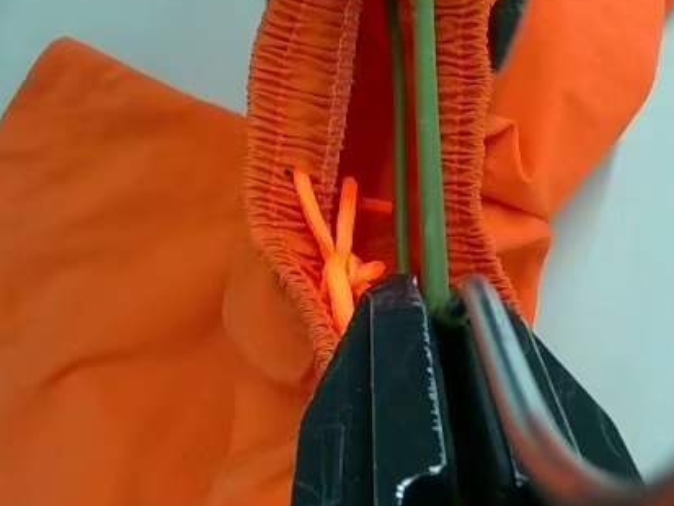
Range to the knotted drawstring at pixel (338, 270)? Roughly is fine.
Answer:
5 inches.
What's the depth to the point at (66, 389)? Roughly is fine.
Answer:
9 inches.
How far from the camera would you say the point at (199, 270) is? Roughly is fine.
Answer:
10 inches.
